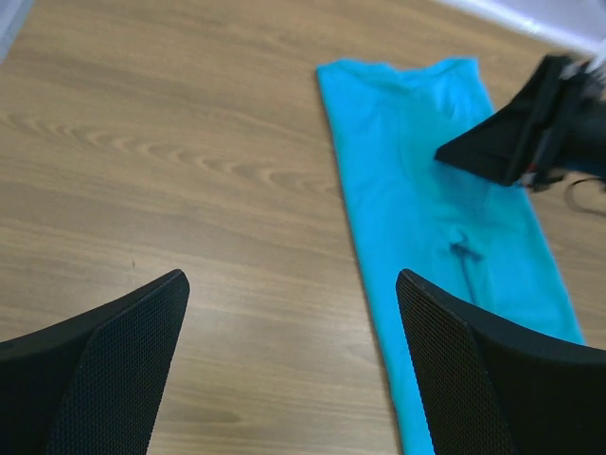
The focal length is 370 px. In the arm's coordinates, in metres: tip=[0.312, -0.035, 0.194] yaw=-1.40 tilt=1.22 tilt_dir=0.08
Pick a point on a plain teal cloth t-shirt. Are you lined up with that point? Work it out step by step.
Plain teal cloth t-shirt: at (426, 217)
Spot straight below the gripper: (247, 321)
Error right in the image ≈ 0.177 m
Error up in the image ≈ 0.108 m
Image right, in the arm's axes = (cos(yaw), sin(yaw)) = (cos(-1.40), sin(-1.40)) = (0.170, -0.985)
Image up, in the arm's axes = (-sin(yaw), cos(yaw)) = (0.985, 0.170)
Move = error right × image right + error up × image up = 0.177 × (0.170, -0.985) + 0.108 × (0.985, 0.170) = (0.136, -0.156) m
New position = tip + move = (0.312, -0.035) + (0.136, -0.156) = (0.448, -0.191) m
Distance to move = √(0.136² + (-0.156)²) = 0.207 m
Lined up (within 0.02 m)? 0.207 ≥ 0.02, so no
